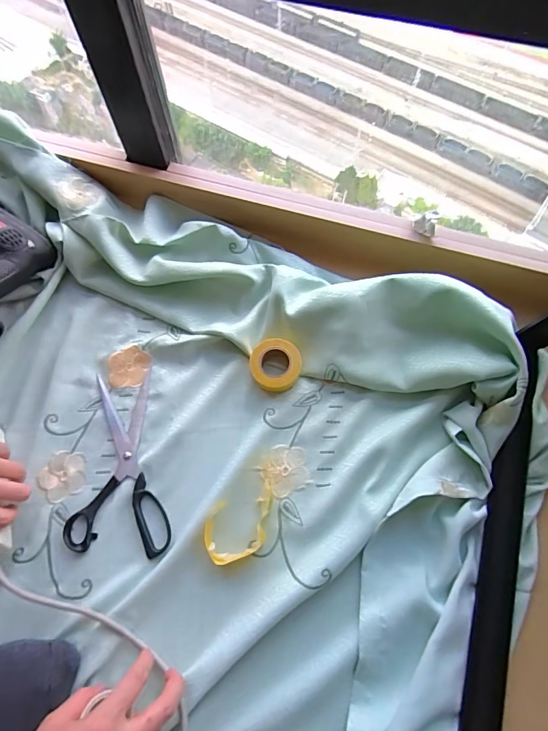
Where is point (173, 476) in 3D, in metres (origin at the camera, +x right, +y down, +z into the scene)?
(-0.124, 0.138, 0.525)

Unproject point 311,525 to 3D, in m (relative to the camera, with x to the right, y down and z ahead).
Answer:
(0.044, 0.188, 0.497)

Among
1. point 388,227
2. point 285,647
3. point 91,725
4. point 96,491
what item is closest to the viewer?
point 91,725

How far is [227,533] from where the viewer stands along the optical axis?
1.602 feet

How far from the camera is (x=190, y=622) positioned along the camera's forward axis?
46.1 cm

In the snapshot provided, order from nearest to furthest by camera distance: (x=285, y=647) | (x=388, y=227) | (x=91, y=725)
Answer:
(x=91, y=725), (x=285, y=647), (x=388, y=227)

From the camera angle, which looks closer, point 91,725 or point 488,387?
point 91,725

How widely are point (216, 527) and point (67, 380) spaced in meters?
0.283

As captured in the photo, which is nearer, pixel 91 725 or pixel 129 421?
pixel 91 725

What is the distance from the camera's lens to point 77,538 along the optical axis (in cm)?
49.2

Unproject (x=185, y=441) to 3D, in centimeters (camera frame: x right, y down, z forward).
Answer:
(-11.3, 9.7, 53.8)

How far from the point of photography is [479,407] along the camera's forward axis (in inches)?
20.54

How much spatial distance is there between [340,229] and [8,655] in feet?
2.106

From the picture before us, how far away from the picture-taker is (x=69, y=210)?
62.0 centimetres

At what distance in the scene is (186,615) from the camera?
464 millimetres

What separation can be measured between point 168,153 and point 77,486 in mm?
482

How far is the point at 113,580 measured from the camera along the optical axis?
1.573 ft

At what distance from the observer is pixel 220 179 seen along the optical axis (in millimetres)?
630

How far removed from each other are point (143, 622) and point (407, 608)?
28.5cm

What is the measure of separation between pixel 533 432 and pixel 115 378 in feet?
1.768

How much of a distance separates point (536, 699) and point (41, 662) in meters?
0.515

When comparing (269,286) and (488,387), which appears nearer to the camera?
(488,387)

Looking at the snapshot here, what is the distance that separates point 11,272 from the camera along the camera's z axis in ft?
1.841
